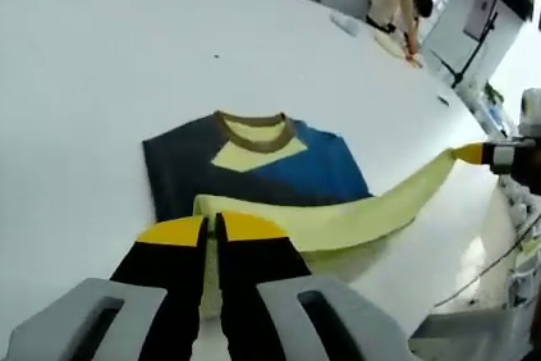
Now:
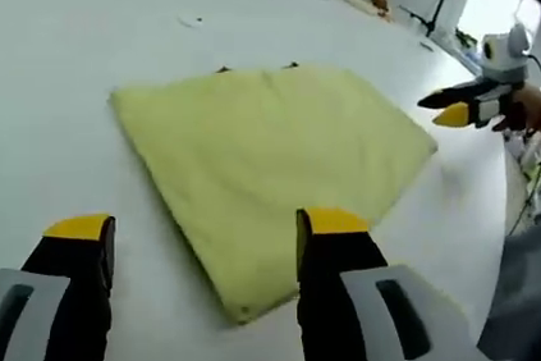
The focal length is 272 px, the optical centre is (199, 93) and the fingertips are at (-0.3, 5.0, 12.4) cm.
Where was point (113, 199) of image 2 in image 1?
[128, 217]
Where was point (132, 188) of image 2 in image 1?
[144, 211]
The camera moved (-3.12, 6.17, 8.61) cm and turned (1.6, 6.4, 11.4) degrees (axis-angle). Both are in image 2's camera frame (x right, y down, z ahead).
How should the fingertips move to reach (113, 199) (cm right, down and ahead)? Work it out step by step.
In image 1: (128, 217)
Lens distortion: too large to triangulate
Depth by eye ≈ 15.8 cm
Right of the camera ≈ -5.5 cm
Down from the camera ≈ 6.7 cm
Offset = (right, down, depth) - fingertips = (-5.5, 6.7, 15.8) - (-0.3, 5.0, 12.4) = (-5.2, 1.7, 3.4) cm
Would the fingertips close on that exact spot? no
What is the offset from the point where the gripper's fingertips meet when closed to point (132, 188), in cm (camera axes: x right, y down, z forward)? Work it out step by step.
In image 1: (144, 211)
Lens distortion: too large to triangulate
Depth by eye ≈ 16.8 cm
Right of the camera ≈ -4.4 cm
Down from the camera ≈ 6.3 cm
Offset = (right, down, depth) - fingertips = (-4.4, 6.3, 16.8) - (-0.3, 5.0, 12.4) = (-4.1, 1.3, 4.4) cm
Would the fingertips close on that exact spot? no
